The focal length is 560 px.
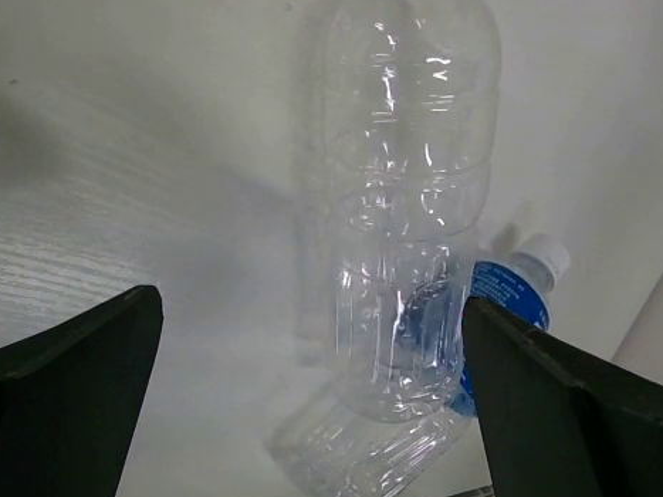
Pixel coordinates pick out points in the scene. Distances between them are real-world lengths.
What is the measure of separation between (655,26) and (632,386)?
1.297 feet

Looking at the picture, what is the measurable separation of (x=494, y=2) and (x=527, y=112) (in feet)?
0.268

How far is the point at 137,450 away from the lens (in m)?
0.232

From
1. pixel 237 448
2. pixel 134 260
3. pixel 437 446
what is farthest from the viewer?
pixel 437 446

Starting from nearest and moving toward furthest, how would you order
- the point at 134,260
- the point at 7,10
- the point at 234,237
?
the point at 7,10 < the point at 134,260 < the point at 234,237

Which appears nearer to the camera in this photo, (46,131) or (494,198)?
(46,131)

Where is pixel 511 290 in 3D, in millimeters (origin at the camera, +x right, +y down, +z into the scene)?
(101, 23, 313)

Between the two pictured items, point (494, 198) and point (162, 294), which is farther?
point (494, 198)

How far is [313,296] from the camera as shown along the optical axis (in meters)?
0.264

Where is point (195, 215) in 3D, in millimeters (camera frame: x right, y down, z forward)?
(-49, -12, 201)

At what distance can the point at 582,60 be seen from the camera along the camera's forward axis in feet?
1.107

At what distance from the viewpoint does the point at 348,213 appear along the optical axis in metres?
0.249

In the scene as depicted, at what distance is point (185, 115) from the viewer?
0.595 feet

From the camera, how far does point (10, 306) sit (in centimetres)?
17.0

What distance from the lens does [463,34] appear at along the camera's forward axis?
0.809ft

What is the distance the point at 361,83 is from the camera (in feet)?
0.730

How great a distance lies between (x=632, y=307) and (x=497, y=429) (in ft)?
2.136

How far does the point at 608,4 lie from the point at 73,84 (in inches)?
12.31

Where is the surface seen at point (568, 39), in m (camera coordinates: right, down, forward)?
(0.136, -0.121, 0.317)

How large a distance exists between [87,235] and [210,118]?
5.5cm

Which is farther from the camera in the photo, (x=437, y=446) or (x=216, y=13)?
(x=437, y=446)

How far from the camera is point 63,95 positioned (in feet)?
0.505

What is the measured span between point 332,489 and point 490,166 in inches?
8.90
